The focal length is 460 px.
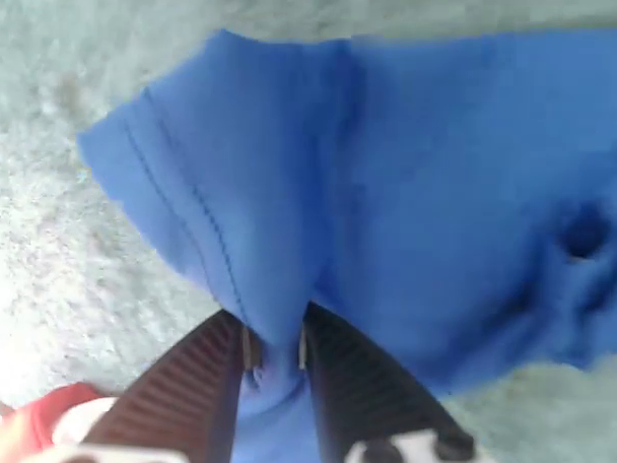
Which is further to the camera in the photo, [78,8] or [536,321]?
[536,321]

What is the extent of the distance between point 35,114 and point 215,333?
0.114 meters

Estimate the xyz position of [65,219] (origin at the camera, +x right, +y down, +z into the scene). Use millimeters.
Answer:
(-97, -5, 181)

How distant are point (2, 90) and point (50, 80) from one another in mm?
18

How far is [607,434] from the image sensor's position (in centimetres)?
22.6

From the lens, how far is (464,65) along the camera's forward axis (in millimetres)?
150

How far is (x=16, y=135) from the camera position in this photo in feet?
0.553

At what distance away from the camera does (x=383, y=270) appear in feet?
0.583

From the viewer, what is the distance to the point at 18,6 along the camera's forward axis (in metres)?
0.152

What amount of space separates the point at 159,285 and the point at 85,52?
0.304 feet

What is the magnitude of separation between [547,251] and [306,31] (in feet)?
0.389

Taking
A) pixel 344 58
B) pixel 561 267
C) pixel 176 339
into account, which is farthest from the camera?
pixel 176 339

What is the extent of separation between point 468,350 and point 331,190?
0.090 m

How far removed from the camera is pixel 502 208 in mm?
169

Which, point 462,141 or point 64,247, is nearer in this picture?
point 462,141

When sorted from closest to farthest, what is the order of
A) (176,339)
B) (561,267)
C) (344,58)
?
(344,58), (561,267), (176,339)

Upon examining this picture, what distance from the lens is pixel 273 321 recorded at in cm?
12.7

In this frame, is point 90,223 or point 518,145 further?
point 90,223

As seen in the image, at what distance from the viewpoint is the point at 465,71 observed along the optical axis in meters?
0.150

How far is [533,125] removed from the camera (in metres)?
0.157

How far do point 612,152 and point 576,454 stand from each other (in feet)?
0.519

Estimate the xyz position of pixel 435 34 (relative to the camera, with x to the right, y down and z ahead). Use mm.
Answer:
(43, -66, 156)

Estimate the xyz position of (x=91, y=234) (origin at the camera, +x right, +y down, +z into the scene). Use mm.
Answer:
(-87, 1, 183)
